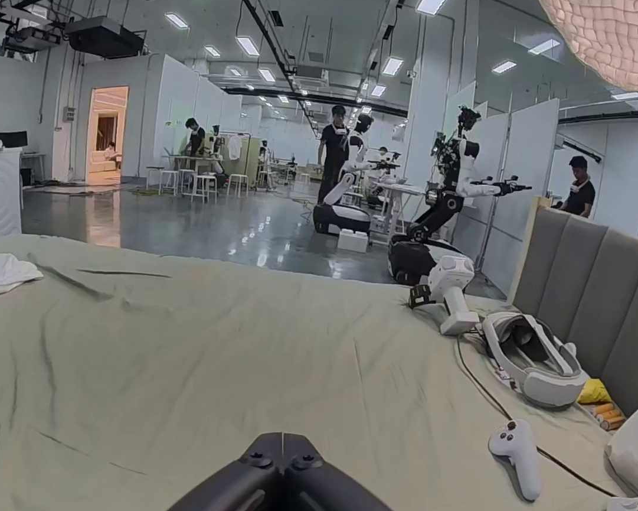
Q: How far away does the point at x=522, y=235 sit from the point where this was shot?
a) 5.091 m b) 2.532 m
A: b
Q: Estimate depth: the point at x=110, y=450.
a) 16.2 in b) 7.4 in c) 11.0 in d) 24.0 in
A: c
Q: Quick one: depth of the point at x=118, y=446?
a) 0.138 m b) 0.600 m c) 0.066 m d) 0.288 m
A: d
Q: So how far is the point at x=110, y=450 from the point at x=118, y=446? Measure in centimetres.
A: 1.1 cm
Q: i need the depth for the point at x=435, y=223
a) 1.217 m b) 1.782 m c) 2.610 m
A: c
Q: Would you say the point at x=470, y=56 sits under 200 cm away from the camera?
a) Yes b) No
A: b
